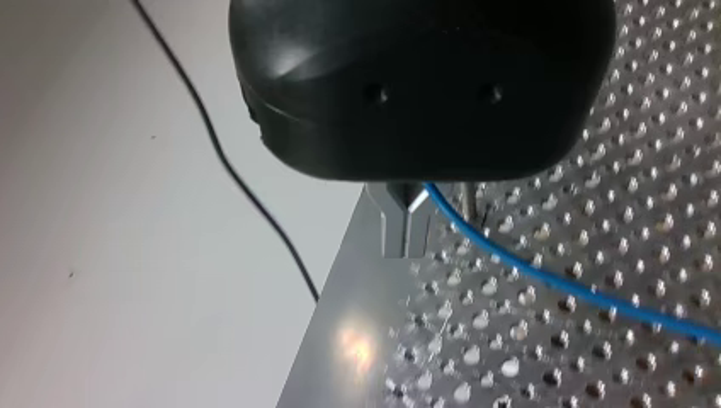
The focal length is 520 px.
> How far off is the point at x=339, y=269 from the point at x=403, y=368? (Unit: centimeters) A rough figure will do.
About 7 cm.
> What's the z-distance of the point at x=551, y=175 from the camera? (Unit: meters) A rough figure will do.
About 0.31 m.
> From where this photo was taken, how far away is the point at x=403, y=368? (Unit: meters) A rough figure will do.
About 0.28 m.
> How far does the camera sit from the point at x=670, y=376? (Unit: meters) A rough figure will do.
About 0.25 m.
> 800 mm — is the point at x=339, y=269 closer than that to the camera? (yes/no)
Yes.
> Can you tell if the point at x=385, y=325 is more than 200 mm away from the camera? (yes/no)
Yes.
